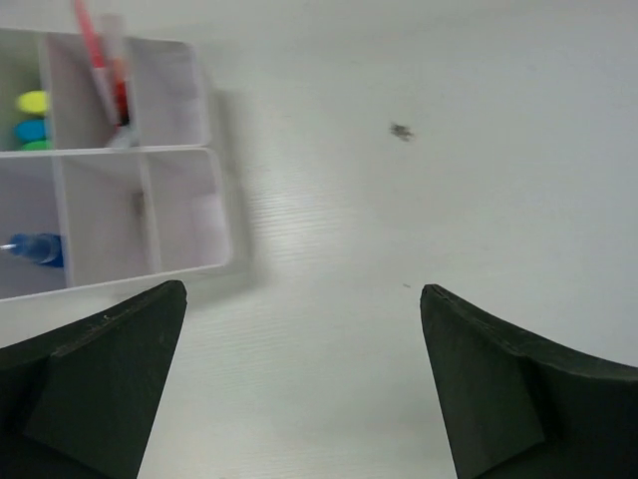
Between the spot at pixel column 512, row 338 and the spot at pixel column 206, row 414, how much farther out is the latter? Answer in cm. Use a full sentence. The spot at pixel column 206, row 414 sits 25.6 centimetres further back.
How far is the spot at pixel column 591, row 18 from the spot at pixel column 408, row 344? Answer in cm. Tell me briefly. Somewhere around 35.4 centimetres.
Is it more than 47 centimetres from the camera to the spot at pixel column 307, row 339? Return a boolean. False
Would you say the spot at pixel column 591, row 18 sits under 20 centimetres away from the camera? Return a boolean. False
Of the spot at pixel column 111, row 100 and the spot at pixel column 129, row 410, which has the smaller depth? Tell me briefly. The spot at pixel column 129, row 410 is nearer.
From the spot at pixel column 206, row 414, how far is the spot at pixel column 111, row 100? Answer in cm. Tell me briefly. Straight line: 27.5 centimetres.
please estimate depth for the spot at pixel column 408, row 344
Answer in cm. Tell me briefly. It's roughly 34.1 centimetres from the lens.
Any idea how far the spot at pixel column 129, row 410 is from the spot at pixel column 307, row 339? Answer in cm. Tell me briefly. Somewhere around 24.8 centimetres.
